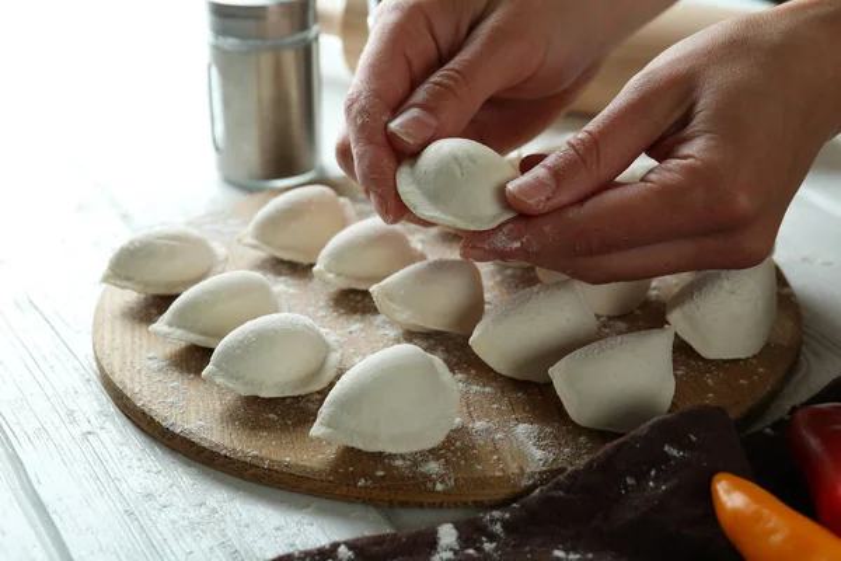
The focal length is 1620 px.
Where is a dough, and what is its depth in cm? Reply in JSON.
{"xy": [391, 403], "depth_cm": 50.8}
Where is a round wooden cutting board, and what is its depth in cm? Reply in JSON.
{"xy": [442, 474], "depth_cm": 50.4}
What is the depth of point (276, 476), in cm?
50.8
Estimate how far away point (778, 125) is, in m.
0.527
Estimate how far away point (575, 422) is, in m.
0.530
